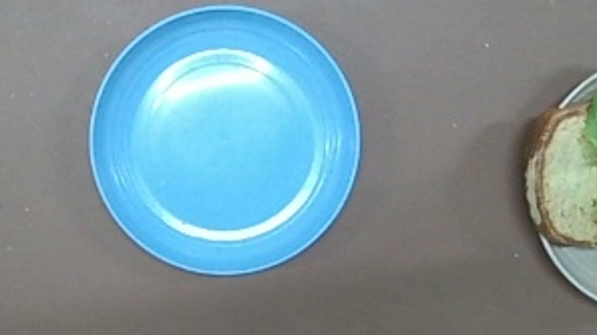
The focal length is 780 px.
[request] If the bread slice at pixel column 565, row 179 were dragged vertically to the bottom of the photo, would the bottom-left quarter contain it?
A. yes
B. no
[reply] B
[request] Does the bread slice at pixel column 565, row 179 fall inside the right half of the frame?
A. yes
B. no
[reply] A
